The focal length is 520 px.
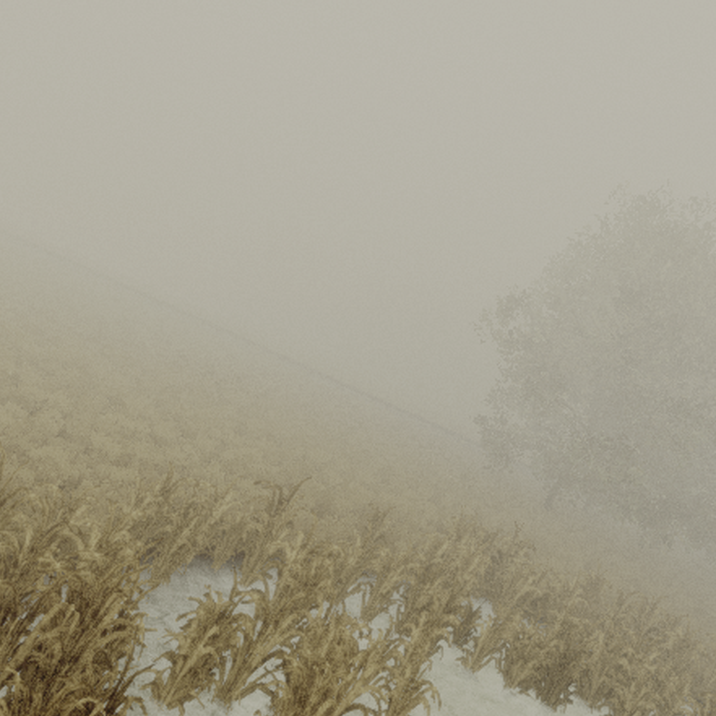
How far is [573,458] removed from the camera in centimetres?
2459

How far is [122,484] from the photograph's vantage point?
10435mm

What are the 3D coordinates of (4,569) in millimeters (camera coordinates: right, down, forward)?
(-3580, 2170, 5755)

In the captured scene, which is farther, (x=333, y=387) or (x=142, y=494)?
(x=333, y=387)

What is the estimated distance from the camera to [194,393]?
61.3 ft

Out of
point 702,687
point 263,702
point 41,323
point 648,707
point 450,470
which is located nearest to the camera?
point 263,702

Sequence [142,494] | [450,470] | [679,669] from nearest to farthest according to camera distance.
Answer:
[142,494]
[679,669]
[450,470]

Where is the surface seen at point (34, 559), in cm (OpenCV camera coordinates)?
(-303, 192, 531)

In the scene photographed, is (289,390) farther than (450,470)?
Yes

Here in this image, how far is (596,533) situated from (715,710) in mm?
18599

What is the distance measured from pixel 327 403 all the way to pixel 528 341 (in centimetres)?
1225

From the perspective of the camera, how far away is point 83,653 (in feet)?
17.1

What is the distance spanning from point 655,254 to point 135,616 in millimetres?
24630

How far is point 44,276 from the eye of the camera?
96.3 feet

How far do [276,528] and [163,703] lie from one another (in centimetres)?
331

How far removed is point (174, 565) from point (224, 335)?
33.4 m

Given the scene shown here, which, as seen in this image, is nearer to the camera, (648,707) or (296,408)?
(648,707)

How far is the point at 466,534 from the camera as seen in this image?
13.2 metres

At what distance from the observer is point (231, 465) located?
13427 mm

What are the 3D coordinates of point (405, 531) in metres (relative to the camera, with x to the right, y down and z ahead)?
(1.32, 4.64, 13.78)

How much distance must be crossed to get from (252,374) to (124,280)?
27.9m
